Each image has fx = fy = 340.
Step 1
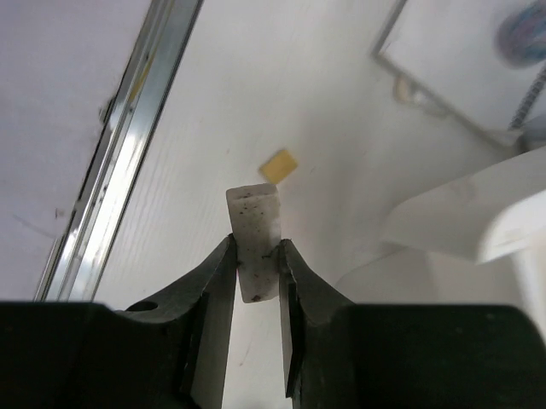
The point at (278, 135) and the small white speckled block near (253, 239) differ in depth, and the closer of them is the small white speckled block near (253, 239).
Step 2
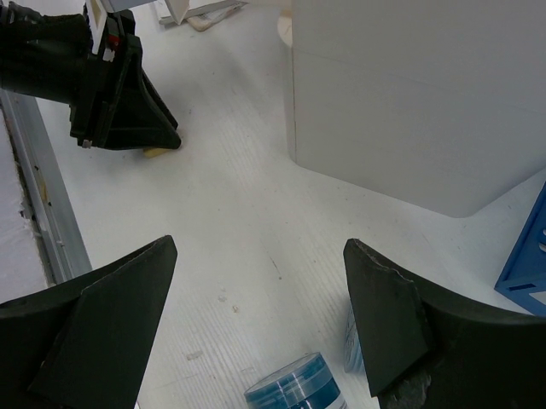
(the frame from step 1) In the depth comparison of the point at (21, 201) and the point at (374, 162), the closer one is the point at (21, 201).
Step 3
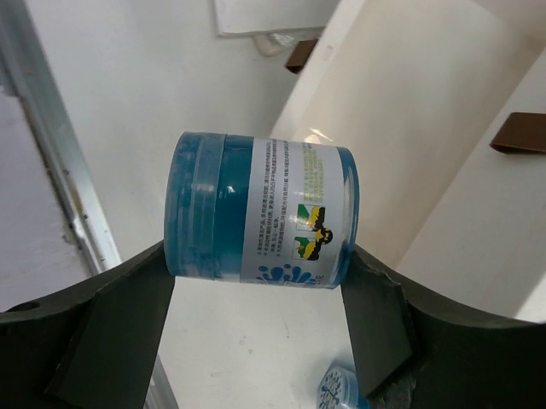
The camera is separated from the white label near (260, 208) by 118 mm.
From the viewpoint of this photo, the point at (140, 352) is 104 mm away.
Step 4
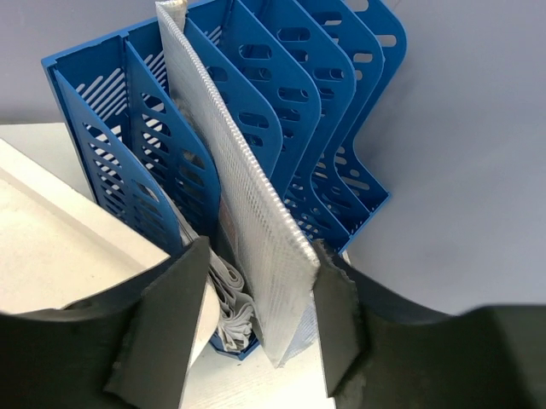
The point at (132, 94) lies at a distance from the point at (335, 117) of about 197 mm.
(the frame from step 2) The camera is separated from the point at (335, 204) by 322 mm.
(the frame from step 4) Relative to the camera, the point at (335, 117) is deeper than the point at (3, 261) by 136 mm.
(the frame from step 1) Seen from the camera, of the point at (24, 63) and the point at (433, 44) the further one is the point at (433, 44).
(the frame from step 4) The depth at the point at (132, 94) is 268 mm.
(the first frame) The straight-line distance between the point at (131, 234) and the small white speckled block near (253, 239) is 209 mm.
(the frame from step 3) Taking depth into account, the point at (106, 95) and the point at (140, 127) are 45 mm apart.
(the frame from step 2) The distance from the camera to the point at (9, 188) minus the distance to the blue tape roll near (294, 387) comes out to 138 mm.
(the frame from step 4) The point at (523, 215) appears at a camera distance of 353 mm.
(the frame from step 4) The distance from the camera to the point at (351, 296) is 85 mm.
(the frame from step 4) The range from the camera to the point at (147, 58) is 251 mm.
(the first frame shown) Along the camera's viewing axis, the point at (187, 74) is 313 mm out.
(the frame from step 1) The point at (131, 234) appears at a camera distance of 311 mm.
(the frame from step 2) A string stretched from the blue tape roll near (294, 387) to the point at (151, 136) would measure 252 mm.
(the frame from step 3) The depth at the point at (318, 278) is 130 mm.
